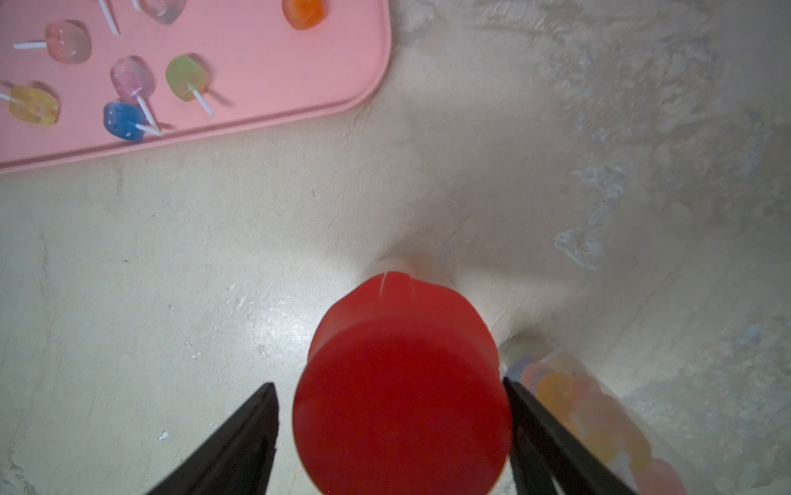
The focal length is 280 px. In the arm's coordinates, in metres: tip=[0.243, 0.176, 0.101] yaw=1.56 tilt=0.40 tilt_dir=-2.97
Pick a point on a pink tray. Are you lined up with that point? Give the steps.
Pink tray: pixel (286, 74)
Where the gripper would land: (392, 403)
Gap right in the picture ≈ -0.071 m
Gap up in the picture ≈ 0.141 m
Picture right, in the arm's axes = (cos(yaw), sin(yaw)) = (cos(1.56), sin(1.56)) = (0.011, 1.000)
Picture up, in the arm's axes = (-sin(yaw), cos(yaw)) = (-1.000, 0.011)
Move = gap right × picture right + gap up × picture up = -0.071 × (0.011, 1.000) + 0.141 × (-1.000, 0.011) = (-0.142, -0.069) m
Target = tip + move = (0.243, 0.176) + (-0.142, -0.069) = (0.101, 0.107) m
Distance to move = √((-0.142)² + (-0.069)²) = 0.158 m
Lined up (within 0.02 m)? 0.158 ≥ 0.02, so no
